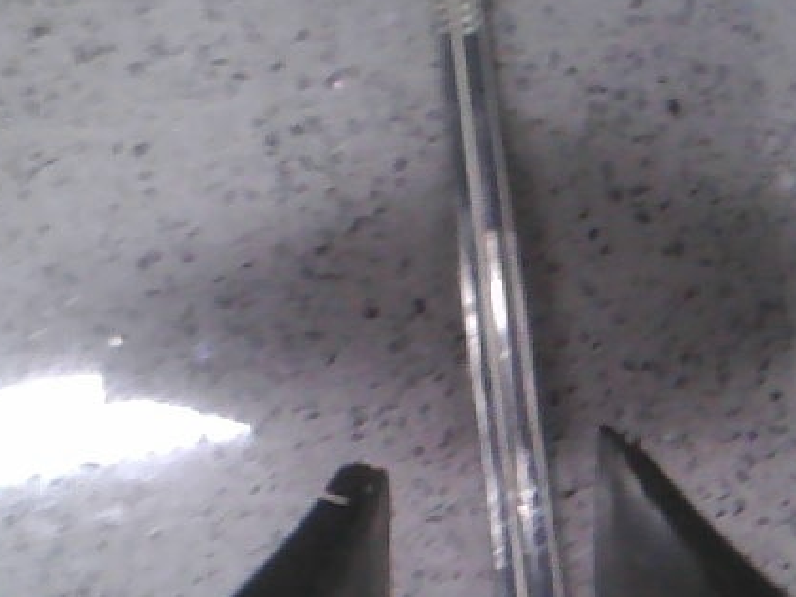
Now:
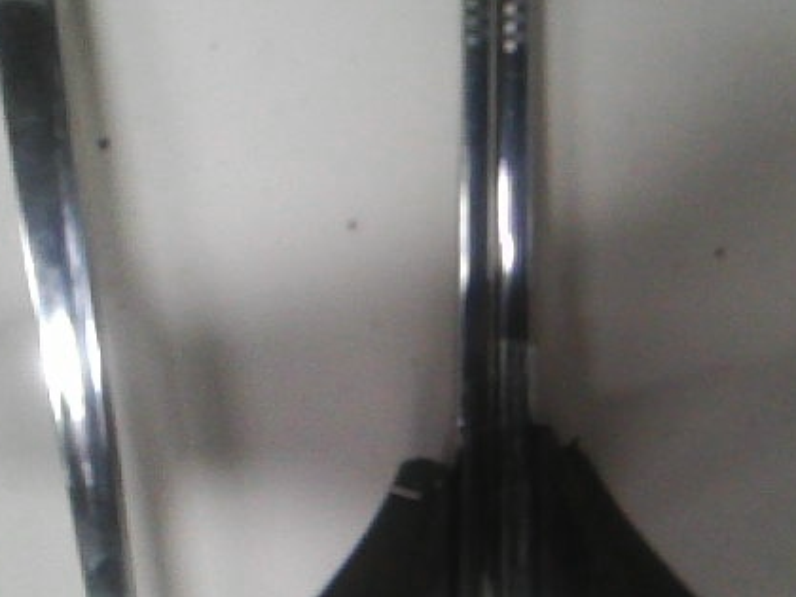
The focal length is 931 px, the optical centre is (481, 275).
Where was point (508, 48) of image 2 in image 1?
moved
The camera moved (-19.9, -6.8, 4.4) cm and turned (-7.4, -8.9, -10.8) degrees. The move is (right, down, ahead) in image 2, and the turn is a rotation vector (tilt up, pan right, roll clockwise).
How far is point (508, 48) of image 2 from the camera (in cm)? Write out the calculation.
In image 1: it moved, so can't triangulate
Estimated depth: about 10.7 cm
